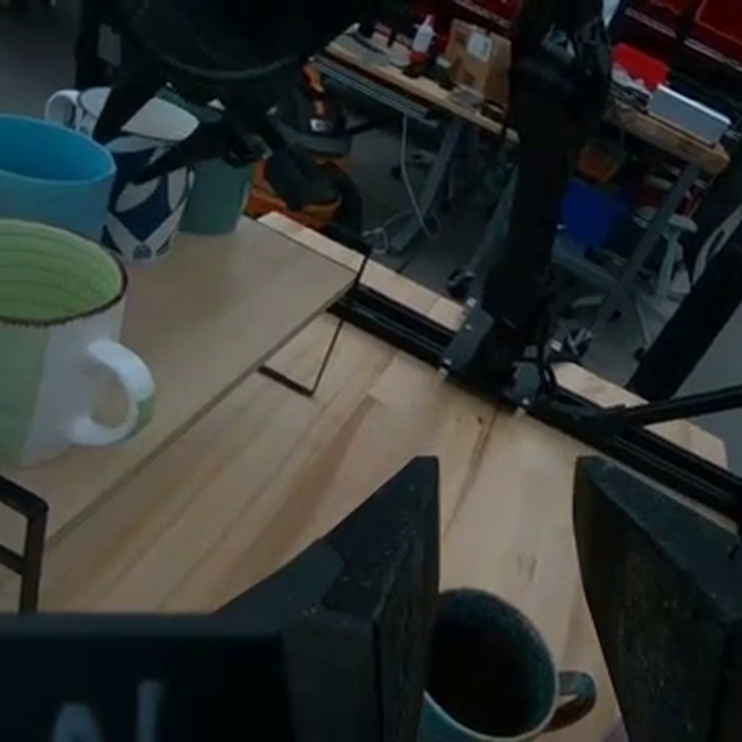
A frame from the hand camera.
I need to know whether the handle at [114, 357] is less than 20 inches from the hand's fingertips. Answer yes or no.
Yes
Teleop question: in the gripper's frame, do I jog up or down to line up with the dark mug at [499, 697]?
Down
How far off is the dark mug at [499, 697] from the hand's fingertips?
15.3 inches
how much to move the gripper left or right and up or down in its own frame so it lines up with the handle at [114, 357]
6.5 inches left, 1.5 inches down
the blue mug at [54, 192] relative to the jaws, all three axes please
9.6 inches left, 1.0 inches up, 11.8 inches forward
